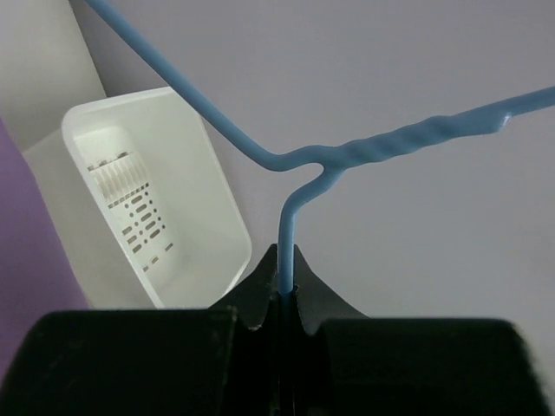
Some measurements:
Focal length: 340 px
Prompt: Which one is farther, camera-wise: point x=122, y=255 or point x=29, y=62? Reply in plain English.
Response: Point x=29, y=62 is farther.

Prompt: what depth is point x=421, y=80 at
Reply in plain English.
Response: The depth is 50.0 cm.

Prompt: At what distance from the camera does point x=350, y=45 appear? Reply in plain English.
Response: 52.1 cm from the camera.

Prompt: Say which is nearer to the lens: point x=150, y=170 or point x=284, y=45. Reply in plain English.
Response: I'd say point x=284, y=45.

Prompt: How far is point x=122, y=255 to point x=350, y=45? Reply in plain English.
Response: They're about 44.5 cm apart.

Prompt: How far off is point x=80, y=49 from whoever took this picture? Reply in plain English.
Response: Depth: 60.1 cm.

Prompt: How far would I have to move to get from point x=284, y=45 to point x=150, y=170 in a straight line? Reply in plain English.
Response: 34.1 cm

